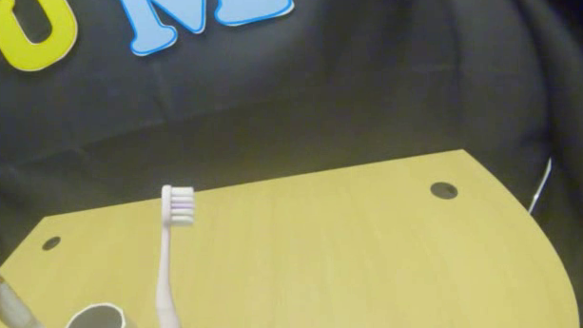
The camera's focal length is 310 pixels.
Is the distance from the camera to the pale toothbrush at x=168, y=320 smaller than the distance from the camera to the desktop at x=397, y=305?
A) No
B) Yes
B)
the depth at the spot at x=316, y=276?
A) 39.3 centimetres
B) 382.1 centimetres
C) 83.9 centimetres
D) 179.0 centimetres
A)
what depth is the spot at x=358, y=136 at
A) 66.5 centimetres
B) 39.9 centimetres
A)
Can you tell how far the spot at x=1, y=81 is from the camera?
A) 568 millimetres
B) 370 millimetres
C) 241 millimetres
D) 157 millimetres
A)
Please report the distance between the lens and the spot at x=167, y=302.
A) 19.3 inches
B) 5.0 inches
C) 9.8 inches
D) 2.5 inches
B)
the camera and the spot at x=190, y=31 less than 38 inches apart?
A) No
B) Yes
B)
